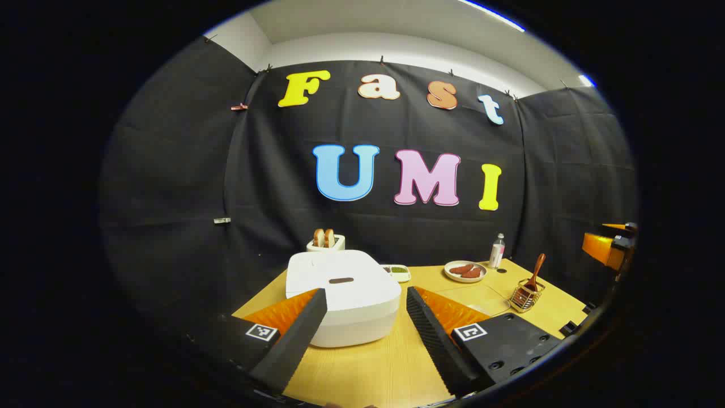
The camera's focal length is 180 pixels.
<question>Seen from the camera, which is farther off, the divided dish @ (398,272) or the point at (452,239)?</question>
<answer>The point at (452,239).</answer>
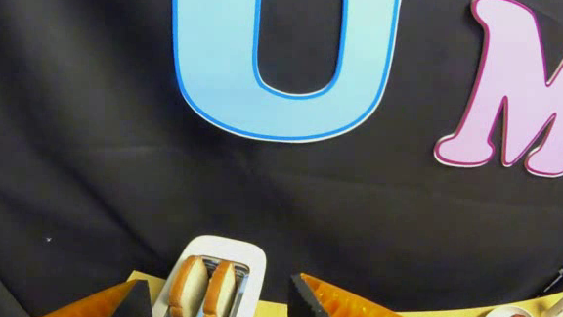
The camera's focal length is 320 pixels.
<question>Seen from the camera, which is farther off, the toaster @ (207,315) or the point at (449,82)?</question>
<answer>The point at (449,82).</answer>
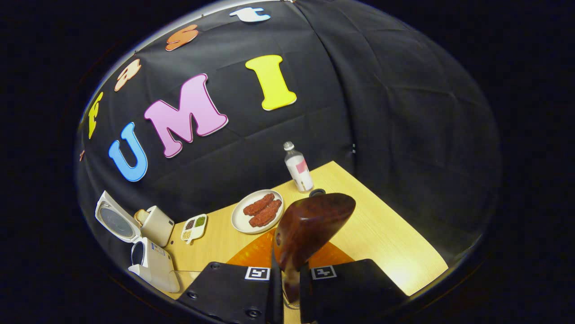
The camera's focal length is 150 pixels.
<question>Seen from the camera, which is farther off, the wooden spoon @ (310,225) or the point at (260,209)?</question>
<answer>The point at (260,209).</answer>
